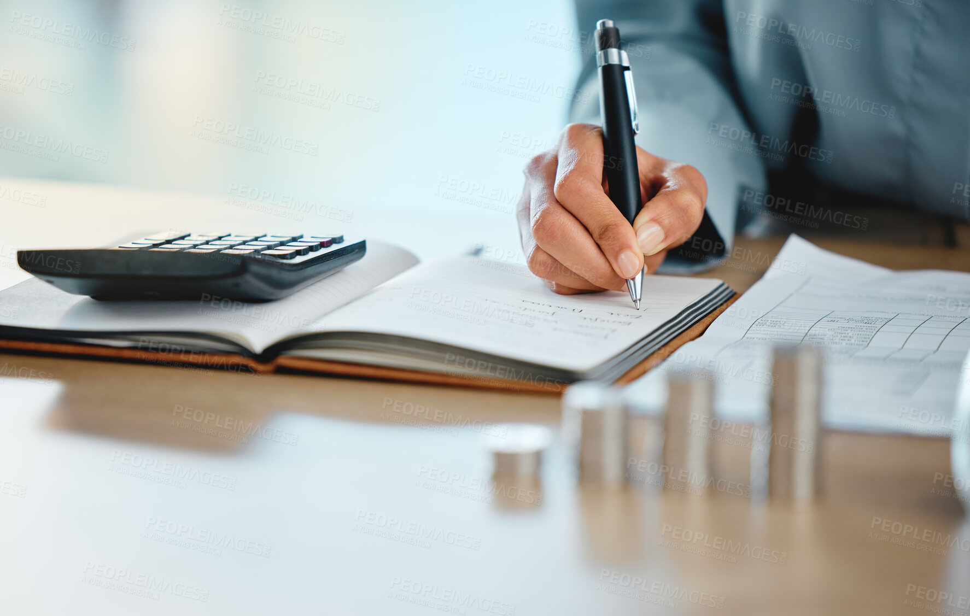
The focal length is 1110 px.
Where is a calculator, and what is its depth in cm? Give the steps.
Location: (197, 267)
Endpoints: (25, 270), (363, 255)
Size in pixels = sqrt((363 - 25)^2 + (270 - 255)^2) = 338 px
True size ≈ 14.6 cm
Distance = focal length * true size / size in pixels = 1110 * 14.6 / 338 = 47.9 cm
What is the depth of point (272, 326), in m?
0.475
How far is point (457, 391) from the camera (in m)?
0.441
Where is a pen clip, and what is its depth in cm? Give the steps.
Location: (631, 100)
Endpoints: (626, 67), (636, 134)
Size in pixels = sqrt((636 - 626)^2 + (134 - 67)^2) = 68 px
True size ≈ 3.3 cm
Distance = focal length * true size / size in pixels = 1110 * 3.3 / 68 = 53.9 cm
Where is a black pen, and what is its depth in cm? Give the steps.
Location: (620, 130)
Endpoints: (608, 19), (637, 309)
Size in pixels = sqrt((637 - 608)^2 + (309 - 19)^2) = 291 px
True size ≈ 13.9 cm
Distance = focal length * true size / size in pixels = 1110 * 13.9 / 291 = 53.0 cm
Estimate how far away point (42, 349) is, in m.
0.487
